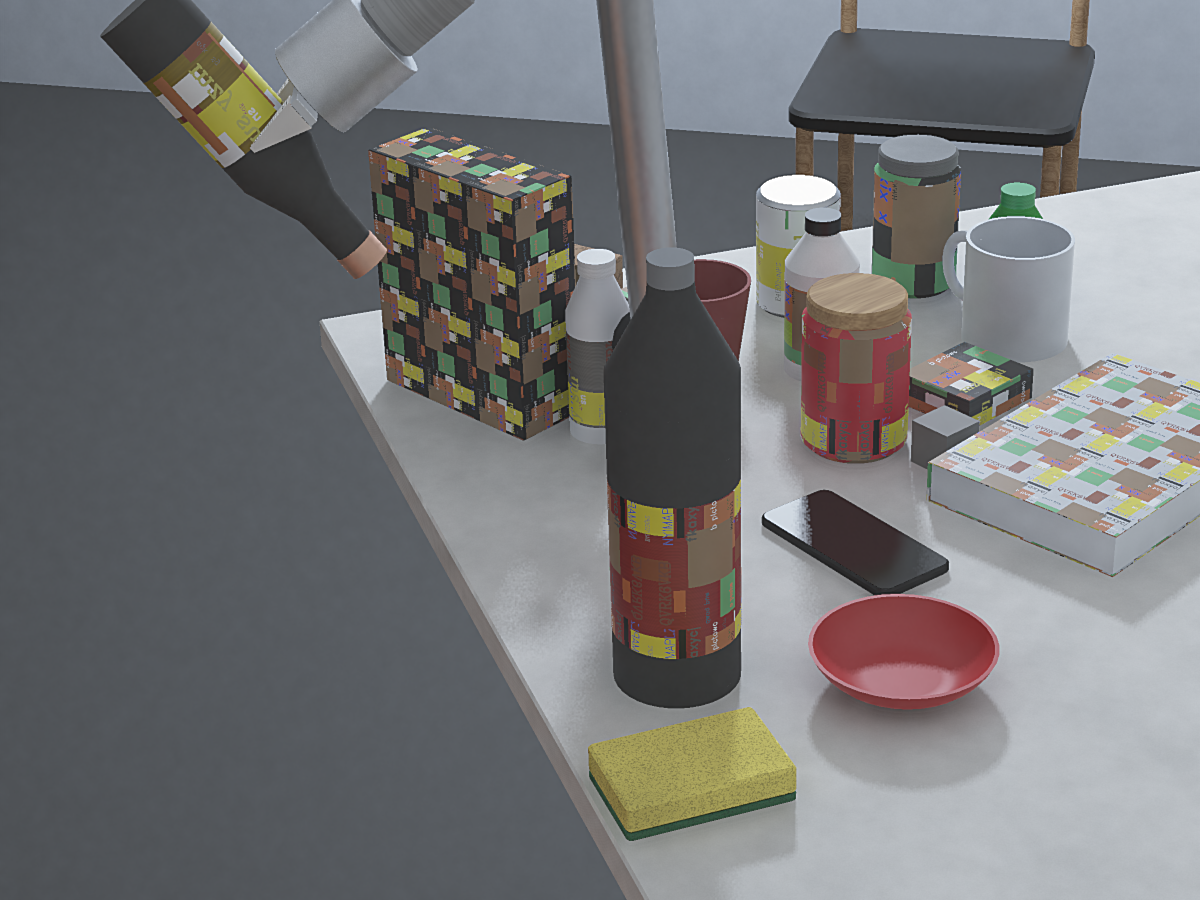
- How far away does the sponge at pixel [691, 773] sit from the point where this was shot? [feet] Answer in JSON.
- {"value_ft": 4.9}
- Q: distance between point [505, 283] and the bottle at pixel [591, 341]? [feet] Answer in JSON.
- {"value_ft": 0.3}
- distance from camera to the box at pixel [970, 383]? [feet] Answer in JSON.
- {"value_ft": 6.4}
